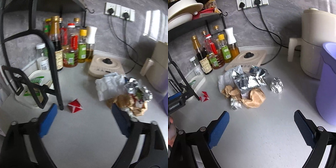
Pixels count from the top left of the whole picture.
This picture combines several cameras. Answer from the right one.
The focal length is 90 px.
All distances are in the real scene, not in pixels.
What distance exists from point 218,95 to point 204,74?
261mm

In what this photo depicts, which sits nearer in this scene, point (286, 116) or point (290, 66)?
point (286, 116)

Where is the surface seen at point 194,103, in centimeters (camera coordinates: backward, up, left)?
(-32.6, -8.3, 26.0)

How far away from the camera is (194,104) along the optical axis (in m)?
0.322

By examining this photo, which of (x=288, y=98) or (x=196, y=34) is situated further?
(x=196, y=34)

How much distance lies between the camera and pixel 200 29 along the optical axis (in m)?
0.452

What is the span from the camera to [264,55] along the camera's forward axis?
44.9 cm

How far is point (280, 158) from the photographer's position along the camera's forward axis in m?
0.133

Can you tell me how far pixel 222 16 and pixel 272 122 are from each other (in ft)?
1.998

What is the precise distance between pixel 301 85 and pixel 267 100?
0.444ft

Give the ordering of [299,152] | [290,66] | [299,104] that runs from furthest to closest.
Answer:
[290,66] > [299,104] > [299,152]

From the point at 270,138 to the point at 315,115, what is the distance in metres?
0.139

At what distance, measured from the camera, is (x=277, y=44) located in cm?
46.0

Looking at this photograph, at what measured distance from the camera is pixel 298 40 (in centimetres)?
28.1

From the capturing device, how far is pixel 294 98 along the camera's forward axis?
243 mm

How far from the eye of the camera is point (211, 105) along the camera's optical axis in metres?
0.298

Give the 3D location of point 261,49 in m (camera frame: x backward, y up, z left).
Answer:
(-0.507, 0.211, -0.052)
